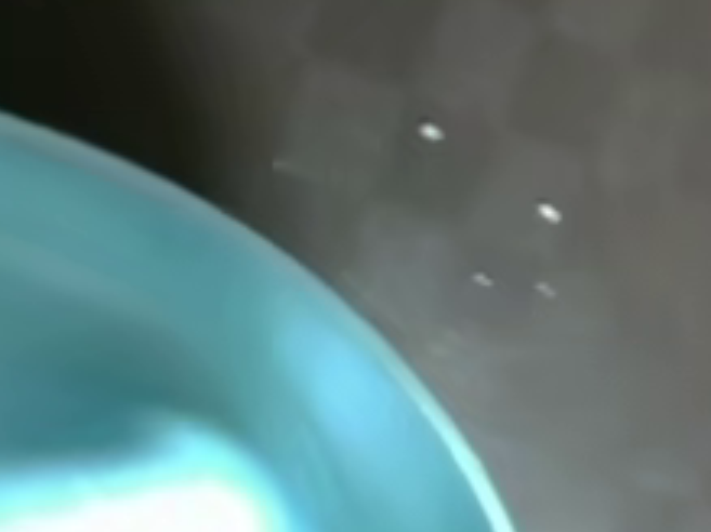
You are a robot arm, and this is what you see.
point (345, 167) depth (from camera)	116 millimetres.
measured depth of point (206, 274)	111 millimetres.
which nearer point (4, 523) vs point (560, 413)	Point (4, 523).
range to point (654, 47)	125 millimetres.
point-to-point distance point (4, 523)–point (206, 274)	35 millimetres.
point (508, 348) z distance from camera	128 millimetres.
